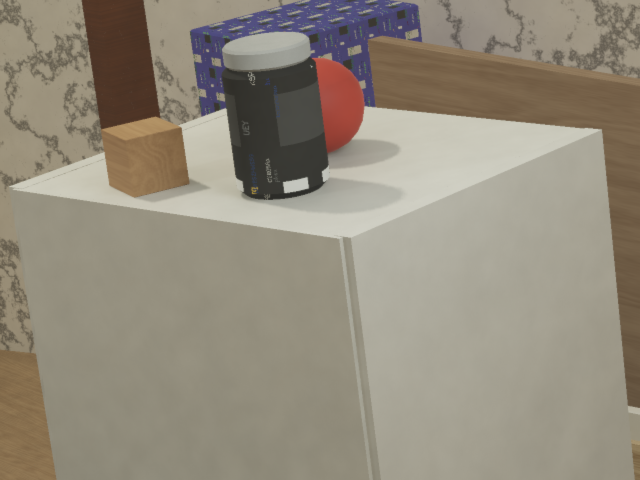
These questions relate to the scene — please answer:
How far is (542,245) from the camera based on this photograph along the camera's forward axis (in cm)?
193.1

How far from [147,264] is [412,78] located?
0.88 metres

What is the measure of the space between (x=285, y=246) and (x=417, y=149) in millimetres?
206

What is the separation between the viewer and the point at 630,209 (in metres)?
2.52

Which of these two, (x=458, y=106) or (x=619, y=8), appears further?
(x=619, y=8)

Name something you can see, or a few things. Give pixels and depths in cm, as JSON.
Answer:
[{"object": "block", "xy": [145, 156], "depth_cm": 194.3}]

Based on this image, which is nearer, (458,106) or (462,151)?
(462,151)

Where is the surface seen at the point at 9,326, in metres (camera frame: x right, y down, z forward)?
(-0.740, 0.206, 6.125)

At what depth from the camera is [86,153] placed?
5825 mm

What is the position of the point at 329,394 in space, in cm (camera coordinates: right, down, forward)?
(0.7, 11.0, 183.1)

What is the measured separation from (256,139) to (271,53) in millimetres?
65

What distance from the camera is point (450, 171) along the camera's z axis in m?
1.91

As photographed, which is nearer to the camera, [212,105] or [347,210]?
[347,210]

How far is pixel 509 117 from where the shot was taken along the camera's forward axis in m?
2.64

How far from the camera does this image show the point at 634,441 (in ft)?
7.72

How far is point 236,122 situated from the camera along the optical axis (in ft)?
6.18

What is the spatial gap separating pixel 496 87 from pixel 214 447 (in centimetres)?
81.4

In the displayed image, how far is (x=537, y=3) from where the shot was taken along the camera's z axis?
506.1 centimetres
